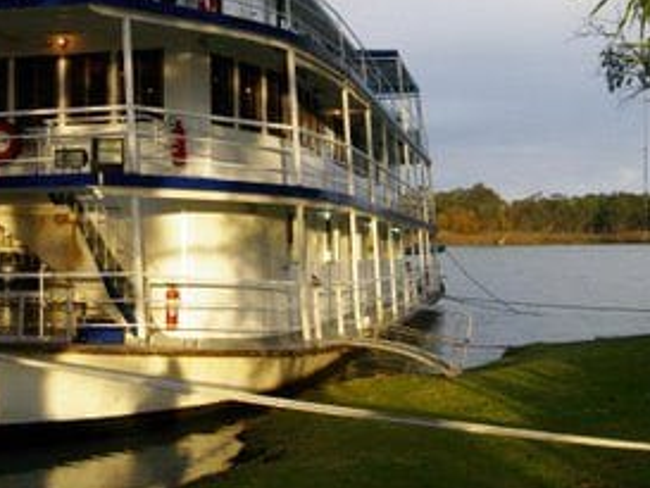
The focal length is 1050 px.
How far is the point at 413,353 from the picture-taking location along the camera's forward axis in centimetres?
1658

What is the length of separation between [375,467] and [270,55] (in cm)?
944

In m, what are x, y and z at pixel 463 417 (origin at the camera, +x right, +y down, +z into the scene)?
(1.65, 2.09, 13.15)

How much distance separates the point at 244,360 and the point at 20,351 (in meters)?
3.26

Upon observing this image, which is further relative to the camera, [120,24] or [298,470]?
[120,24]

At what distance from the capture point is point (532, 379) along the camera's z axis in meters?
15.6

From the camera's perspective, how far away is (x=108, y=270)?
15.1 meters

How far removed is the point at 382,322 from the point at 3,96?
30.3 ft

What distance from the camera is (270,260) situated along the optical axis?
17.5 meters

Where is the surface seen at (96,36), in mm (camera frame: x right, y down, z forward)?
(-3545, -3212, 15938)

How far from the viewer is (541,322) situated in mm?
38516

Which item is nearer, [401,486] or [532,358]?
[401,486]

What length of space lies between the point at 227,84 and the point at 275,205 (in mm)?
2208

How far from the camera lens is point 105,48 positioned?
16467 mm

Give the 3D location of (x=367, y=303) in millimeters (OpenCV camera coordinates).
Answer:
(918, 1294, 23581)

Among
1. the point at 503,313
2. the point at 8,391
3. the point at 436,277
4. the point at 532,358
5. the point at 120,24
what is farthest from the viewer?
the point at 503,313

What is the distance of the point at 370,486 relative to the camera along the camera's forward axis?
9.52 meters

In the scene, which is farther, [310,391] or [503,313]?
[503,313]

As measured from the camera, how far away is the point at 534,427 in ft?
39.6

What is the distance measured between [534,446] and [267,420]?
498 centimetres

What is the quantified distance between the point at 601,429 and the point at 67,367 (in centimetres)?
574

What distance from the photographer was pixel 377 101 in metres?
25.6

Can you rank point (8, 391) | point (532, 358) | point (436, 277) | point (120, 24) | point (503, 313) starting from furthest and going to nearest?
1. point (503, 313)
2. point (436, 277)
3. point (532, 358)
4. point (120, 24)
5. point (8, 391)
